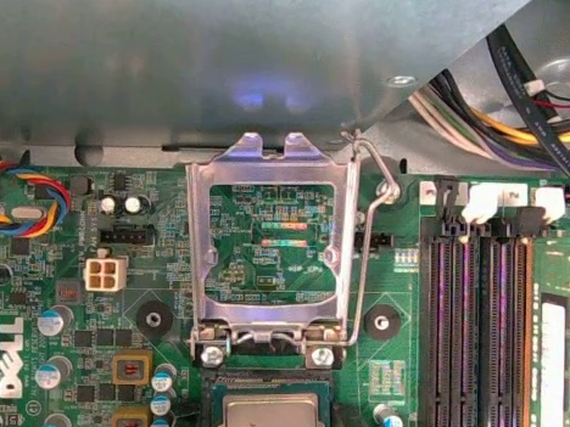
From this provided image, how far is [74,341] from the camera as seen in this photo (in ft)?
0.495

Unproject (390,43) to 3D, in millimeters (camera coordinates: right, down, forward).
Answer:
(16, -27, 78)

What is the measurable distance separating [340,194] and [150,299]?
71 mm

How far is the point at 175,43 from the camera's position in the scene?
7.7 centimetres

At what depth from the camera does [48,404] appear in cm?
14.9

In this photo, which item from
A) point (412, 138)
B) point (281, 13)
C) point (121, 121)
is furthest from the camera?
point (412, 138)

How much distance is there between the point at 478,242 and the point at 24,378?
155 millimetres

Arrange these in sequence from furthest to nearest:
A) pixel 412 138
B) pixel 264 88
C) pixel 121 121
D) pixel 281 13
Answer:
pixel 412 138 → pixel 121 121 → pixel 264 88 → pixel 281 13

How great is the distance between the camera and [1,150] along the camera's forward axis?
0.159 meters

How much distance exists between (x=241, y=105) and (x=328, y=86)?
0.076ft

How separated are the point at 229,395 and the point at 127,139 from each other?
0.290ft

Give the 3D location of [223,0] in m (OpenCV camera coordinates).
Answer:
(-0.008, -0.028, 0.063)

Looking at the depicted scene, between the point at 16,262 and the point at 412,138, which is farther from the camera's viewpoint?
the point at 412,138

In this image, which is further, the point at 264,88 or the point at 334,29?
the point at 264,88

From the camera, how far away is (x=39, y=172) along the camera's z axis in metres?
0.154

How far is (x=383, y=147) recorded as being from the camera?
6.93 inches

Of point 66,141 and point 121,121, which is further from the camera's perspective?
point 66,141

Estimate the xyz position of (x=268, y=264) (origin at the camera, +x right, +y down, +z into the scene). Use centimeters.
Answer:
(-0.6, 1.7, 16.0)

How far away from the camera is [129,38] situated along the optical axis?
0.075 m

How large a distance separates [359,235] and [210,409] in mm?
74

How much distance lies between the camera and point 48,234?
152 mm

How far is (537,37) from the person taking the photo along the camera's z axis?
0.610 feet

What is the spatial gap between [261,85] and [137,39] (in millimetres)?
30
